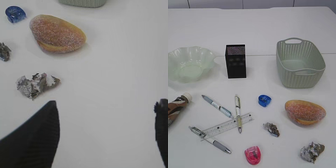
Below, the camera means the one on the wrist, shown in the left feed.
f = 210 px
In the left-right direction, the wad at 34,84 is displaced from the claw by 12.2 cm to the left.
